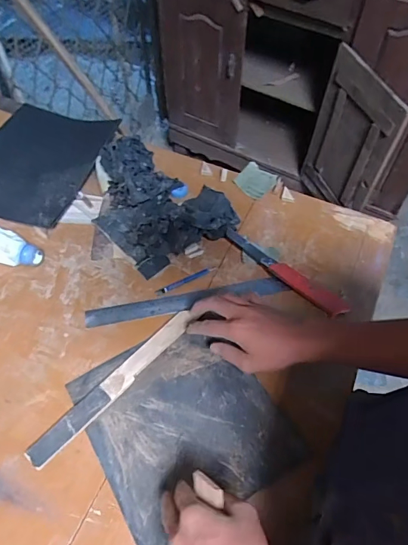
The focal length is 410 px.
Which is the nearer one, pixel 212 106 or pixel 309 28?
pixel 309 28

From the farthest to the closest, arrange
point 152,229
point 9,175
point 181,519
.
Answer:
point 9,175 → point 152,229 → point 181,519

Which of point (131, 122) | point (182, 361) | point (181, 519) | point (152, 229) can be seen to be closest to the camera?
point (181, 519)

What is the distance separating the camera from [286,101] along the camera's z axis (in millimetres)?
1406

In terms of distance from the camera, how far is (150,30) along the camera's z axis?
1.73 metres

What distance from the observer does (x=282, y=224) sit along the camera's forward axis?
71.5cm

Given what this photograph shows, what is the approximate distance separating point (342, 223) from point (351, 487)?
48.5 cm

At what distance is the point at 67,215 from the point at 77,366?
26.8 centimetres

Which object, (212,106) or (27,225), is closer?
(27,225)

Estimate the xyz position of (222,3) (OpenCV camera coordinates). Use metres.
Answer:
(0.055, -0.784, 1.214)

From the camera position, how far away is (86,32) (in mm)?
1442

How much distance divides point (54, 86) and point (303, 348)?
1.29 m

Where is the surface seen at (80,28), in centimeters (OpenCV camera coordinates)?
(-40.7, -80.5, 138.9)

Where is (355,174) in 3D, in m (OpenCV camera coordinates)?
(0.459, -0.293, 1.241)

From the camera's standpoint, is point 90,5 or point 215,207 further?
point 90,5

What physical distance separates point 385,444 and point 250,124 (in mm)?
1441

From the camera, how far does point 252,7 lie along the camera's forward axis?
46.00 inches

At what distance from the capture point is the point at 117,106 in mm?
1777

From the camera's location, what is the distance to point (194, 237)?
657mm

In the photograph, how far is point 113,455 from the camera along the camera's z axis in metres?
0.52

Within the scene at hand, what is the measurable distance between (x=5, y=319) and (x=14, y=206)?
0.21m

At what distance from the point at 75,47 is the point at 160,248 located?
1.13 m

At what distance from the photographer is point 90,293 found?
0.63 meters
